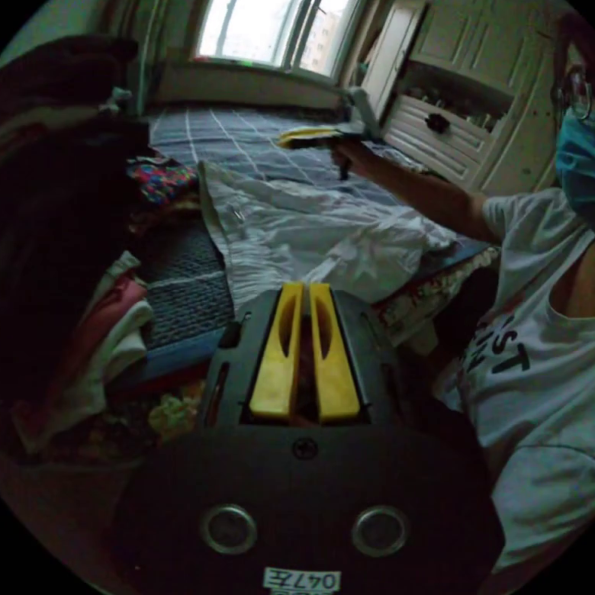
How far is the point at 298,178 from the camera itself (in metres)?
0.701

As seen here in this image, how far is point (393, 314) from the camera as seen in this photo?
0.428 meters

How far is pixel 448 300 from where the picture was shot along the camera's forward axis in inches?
21.60

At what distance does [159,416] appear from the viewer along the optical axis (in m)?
0.221

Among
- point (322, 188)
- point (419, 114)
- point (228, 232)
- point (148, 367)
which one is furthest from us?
point (419, 114)

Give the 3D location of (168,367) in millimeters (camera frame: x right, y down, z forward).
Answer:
(-169, 93, 247)

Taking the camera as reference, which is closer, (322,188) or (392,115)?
(322,188)

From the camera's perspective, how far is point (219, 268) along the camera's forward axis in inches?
14.56

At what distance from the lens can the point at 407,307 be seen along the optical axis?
45.0 centimetres

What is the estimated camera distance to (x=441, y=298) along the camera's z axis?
0.528 metres

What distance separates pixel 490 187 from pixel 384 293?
159.2 cm

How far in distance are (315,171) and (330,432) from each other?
93.6cm

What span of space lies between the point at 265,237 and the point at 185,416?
1.127 ft

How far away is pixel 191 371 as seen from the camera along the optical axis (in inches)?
10.16

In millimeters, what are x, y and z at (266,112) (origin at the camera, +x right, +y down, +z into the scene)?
(-295, -1613, 1454)

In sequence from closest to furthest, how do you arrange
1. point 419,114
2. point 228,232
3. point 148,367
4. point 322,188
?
point 148,367 → point 228,232 → point 322,188 → point 419,114

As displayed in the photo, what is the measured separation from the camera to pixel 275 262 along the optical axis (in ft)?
1.294

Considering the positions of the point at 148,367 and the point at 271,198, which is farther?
the point at 271,198

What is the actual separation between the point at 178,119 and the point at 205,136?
53.1 centimetres

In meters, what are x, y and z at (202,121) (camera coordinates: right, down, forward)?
(-0.616, -1.084, 0.997)

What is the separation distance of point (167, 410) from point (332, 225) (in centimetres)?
46.6

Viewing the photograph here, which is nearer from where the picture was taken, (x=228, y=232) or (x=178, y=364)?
(x=178, y=364)

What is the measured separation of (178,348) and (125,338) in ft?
0.245
